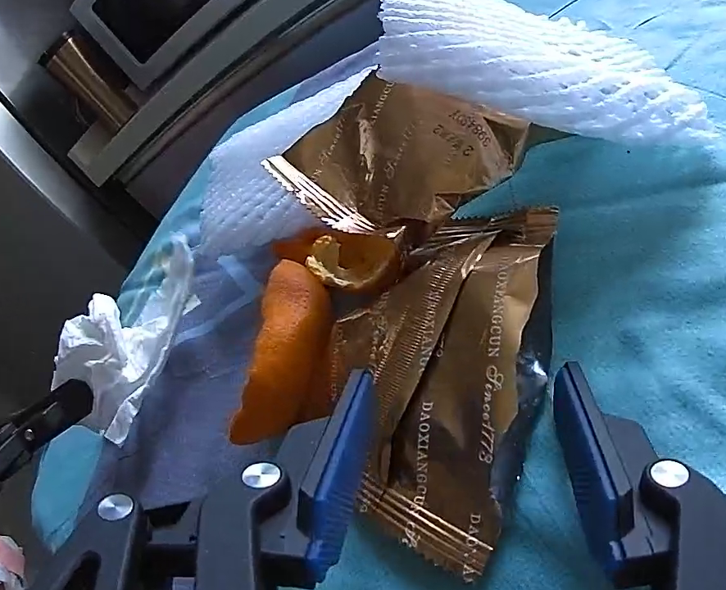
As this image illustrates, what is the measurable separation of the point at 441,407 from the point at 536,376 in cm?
2.6

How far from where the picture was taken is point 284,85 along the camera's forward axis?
0.63 metres

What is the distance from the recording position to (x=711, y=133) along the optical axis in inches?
4.99

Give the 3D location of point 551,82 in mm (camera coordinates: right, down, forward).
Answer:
(52, -61, 127)

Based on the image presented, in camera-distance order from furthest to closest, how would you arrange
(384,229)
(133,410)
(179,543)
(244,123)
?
(244,123)
(133,410)
(384,229)
(179,543)

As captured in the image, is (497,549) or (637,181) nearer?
(497,549)

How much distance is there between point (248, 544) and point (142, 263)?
41.0 cm

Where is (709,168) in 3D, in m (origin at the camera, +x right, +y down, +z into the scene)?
(0.106, -0.039, 0.125)

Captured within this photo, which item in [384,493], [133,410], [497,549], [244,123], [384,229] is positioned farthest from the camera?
[244,123]

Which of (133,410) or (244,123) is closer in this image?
(133,410)

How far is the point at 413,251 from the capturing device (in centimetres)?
16.1

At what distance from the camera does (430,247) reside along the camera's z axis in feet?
0.52

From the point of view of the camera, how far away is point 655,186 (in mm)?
136

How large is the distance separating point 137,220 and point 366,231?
2.636 ft

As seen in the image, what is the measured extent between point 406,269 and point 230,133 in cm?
41.2

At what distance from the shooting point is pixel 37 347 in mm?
1025

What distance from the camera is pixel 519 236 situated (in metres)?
0.15

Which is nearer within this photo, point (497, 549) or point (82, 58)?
point (497, 549)

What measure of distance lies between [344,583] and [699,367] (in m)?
0.11

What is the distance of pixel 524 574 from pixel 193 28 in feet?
2.95

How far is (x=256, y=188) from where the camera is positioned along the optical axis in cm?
23.3

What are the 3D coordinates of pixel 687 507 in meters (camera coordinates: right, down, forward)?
(0.048, 0.035, 0.061)

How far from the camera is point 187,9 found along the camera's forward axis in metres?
0.73
